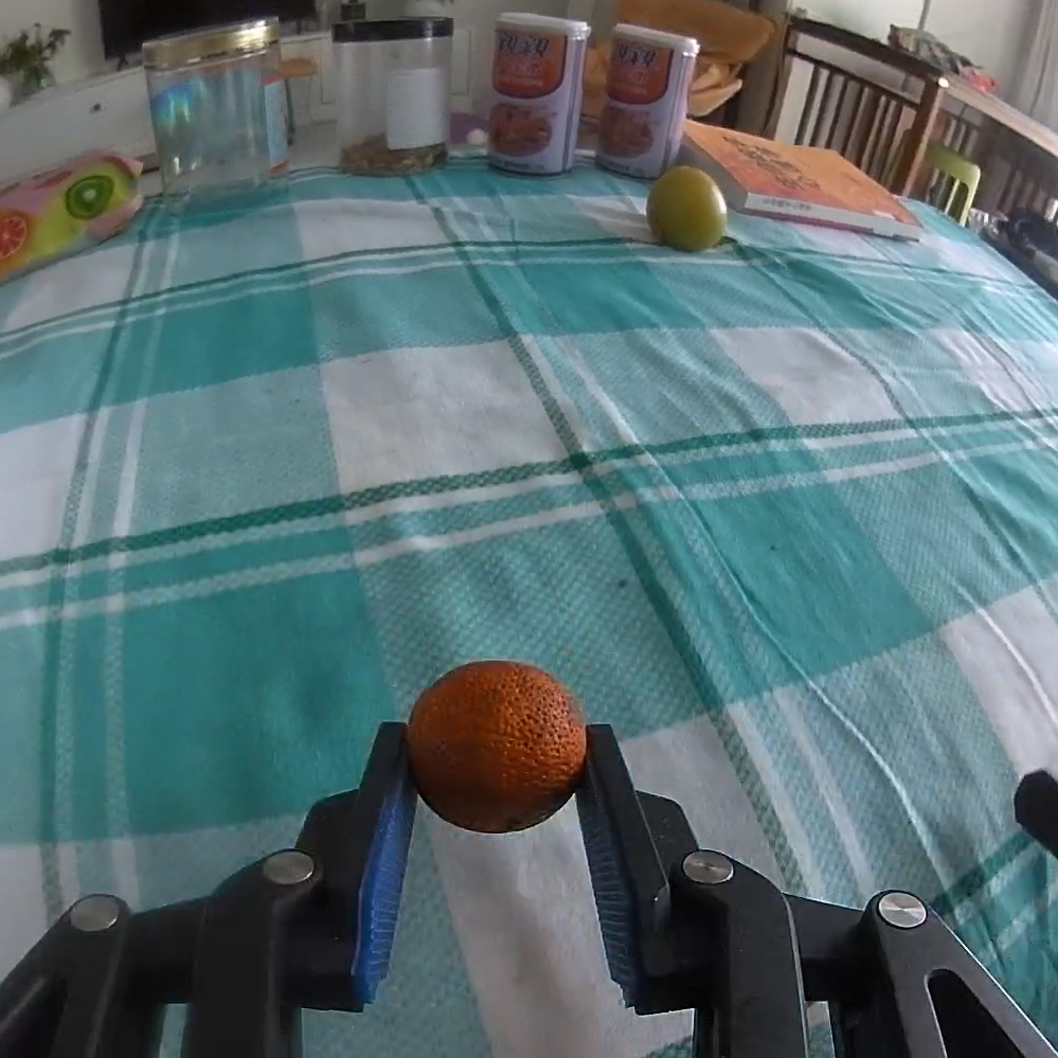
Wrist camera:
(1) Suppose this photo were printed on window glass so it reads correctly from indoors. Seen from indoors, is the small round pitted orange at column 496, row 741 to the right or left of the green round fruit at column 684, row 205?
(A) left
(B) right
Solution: (A)
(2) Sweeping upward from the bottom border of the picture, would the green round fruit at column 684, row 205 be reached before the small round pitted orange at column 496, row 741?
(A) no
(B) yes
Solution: (A)
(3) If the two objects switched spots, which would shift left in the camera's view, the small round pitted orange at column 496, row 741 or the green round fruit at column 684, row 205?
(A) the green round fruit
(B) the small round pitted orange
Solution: (A)
